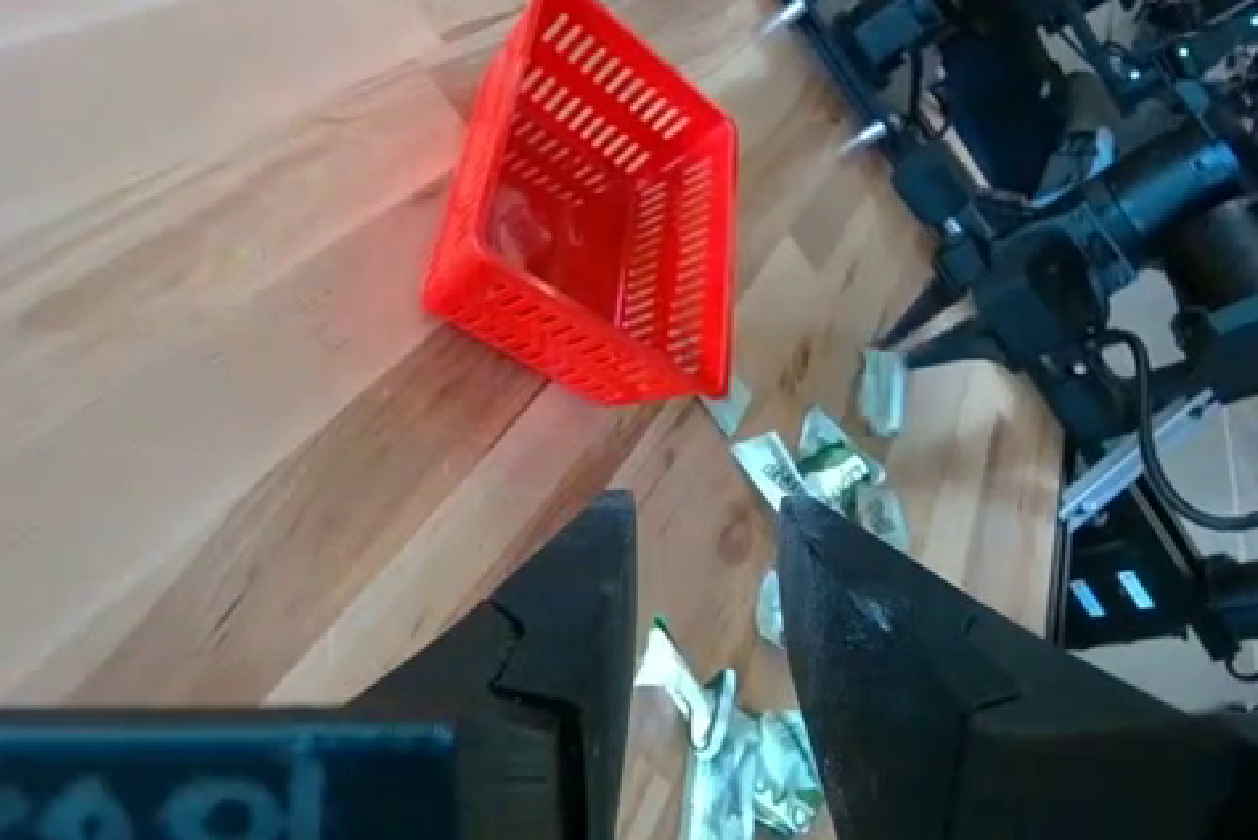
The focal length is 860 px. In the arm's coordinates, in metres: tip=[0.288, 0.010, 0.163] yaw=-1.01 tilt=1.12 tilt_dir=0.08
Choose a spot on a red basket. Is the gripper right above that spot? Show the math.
Red basket: pixel (583, 255)
Where the gripper would land: (214, 732)
Gap right in the image ≈ 0.099 m
Gap up in the image ≈ 0.210 m
Image right, in the arm's axes = (cos(yaw), sin(yaw)) = (cos(-1.01), sin(-1.01)) = (0.532, -0.847)
Image up, in the arm's axes = (-sin(yaw), cos(yaw)) = (0.847, 0.532)
Move = gap right * image right + gap up * image up = 0.099 * (0.532, -0.847) + 0.210 * (0.847, 0.532) = (0.231, 0.028) m
Target = tip + move = (0.288, 0.010) + (0.231, 0.028) = (0.519, 0.038) m
Distance to move = sqrt(0.231^2 + 0.028^2) = 0.233 m
Lined up (within 0.02 m)? 0.233 >= 0.02, so no
